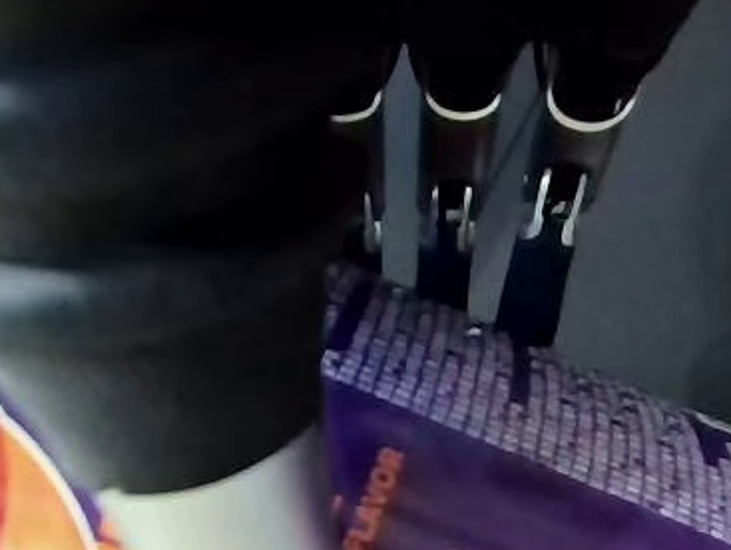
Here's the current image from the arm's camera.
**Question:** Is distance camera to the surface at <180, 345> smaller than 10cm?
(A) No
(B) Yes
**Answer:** B

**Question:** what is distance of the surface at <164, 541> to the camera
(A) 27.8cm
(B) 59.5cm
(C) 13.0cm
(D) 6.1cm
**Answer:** D

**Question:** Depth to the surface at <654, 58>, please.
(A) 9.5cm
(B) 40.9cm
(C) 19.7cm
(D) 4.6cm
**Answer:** A

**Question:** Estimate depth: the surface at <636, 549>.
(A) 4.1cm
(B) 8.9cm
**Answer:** B

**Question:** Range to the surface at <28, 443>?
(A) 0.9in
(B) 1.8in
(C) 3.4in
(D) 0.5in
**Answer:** C

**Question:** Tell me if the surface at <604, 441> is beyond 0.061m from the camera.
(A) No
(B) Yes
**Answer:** B

